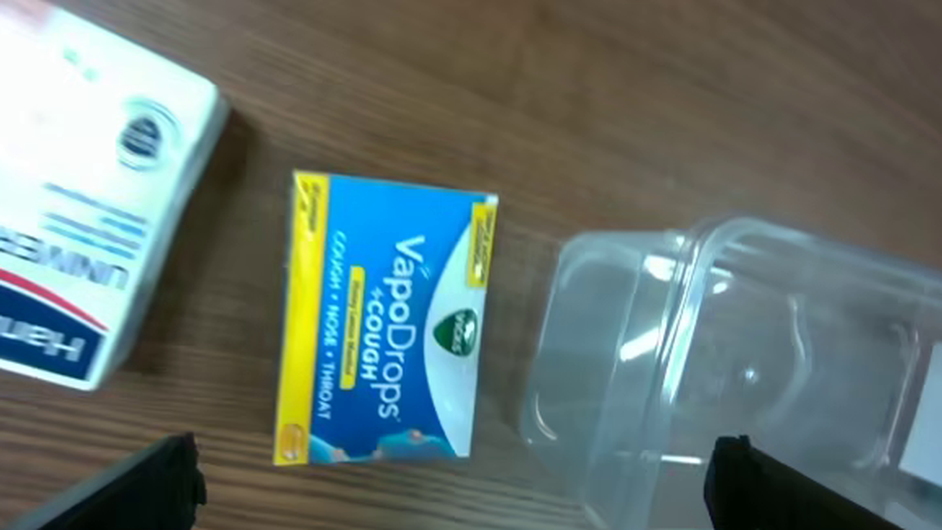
You're trying to reach the white box at pixel (46, 193). Move left or right?
=> Left, that's it.
Does aligning the hand with the container at pixel (716, 356) involve moving right? (Y/N)
=> Y
The container at pixel (716, 356): still ahead of the fingertips after they advance 3 inches in the direction they face? (Y/N)
=> Y
What forward distance along the gripper's axis separates the fingertips from the white box at pixel (46, 193), in inches?
=> Around 3.1 inches forward.
